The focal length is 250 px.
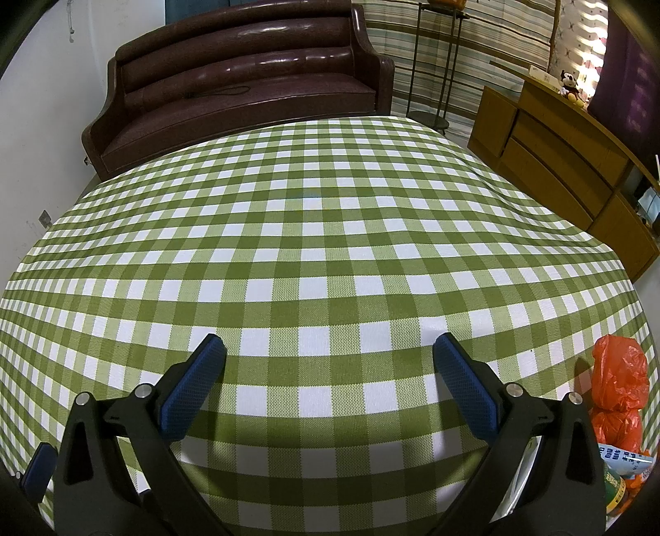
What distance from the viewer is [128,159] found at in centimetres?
98.0

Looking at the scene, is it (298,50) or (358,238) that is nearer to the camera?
(358,238)

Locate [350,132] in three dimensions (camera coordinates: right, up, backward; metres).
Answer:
(0.030, 0.199, -0.339)

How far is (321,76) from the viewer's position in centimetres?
127.4

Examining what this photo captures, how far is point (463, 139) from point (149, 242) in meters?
1.956

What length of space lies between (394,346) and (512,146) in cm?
153.8

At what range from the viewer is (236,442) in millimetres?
98

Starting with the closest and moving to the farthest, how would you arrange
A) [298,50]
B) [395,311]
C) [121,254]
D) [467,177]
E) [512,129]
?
[395,311], [121,254], [467,177], [512,129], [298,50]

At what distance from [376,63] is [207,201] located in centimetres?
143.6

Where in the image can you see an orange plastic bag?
(619, 388)

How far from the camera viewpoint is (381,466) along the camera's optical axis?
101 mm

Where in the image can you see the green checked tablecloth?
[330,248]

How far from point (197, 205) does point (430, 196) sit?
0.808 feet

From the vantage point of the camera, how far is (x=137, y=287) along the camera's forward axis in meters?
0.170

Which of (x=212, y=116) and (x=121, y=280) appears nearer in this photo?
(x=121, y=280)

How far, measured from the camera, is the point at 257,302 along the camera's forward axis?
166 mm

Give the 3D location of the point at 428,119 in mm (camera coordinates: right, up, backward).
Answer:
(655, 978, -1401)

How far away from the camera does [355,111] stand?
1.266m

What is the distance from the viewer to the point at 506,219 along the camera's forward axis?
0.231m

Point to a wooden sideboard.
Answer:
[569,165]
